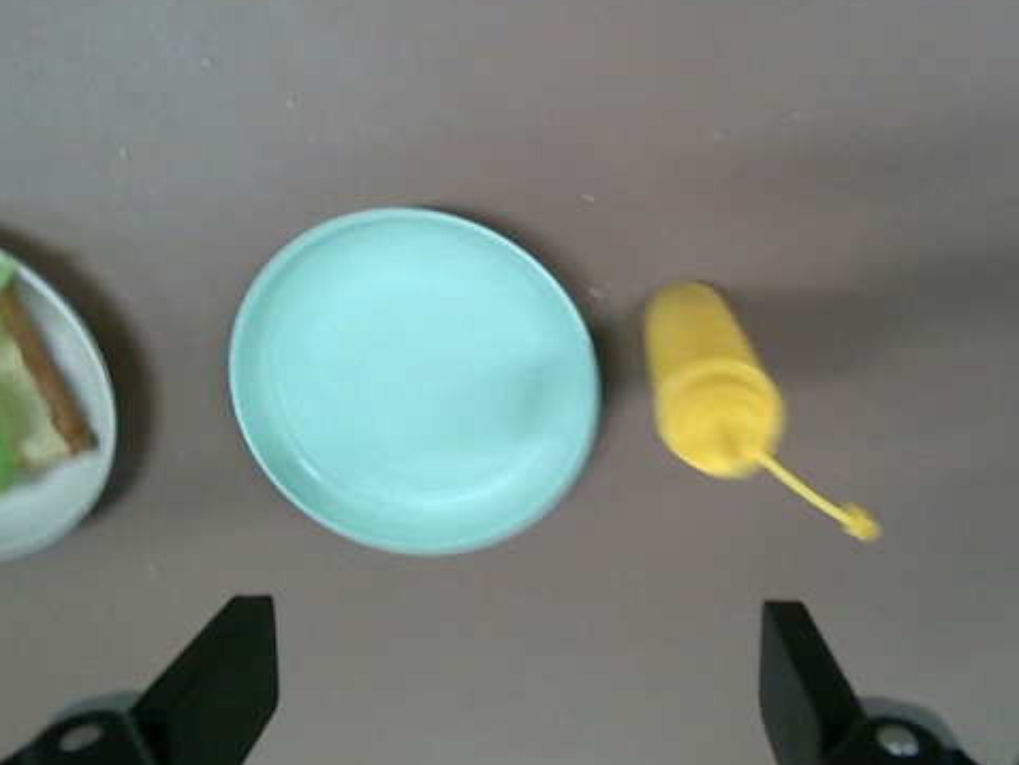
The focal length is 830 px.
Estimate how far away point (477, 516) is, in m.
0.480
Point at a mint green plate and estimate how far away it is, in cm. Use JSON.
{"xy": [417, 383], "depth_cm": 46.8}
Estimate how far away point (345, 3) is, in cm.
41.4
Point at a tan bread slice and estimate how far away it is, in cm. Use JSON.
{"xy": [5, 379], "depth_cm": 45.4}
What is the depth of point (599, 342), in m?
0.466
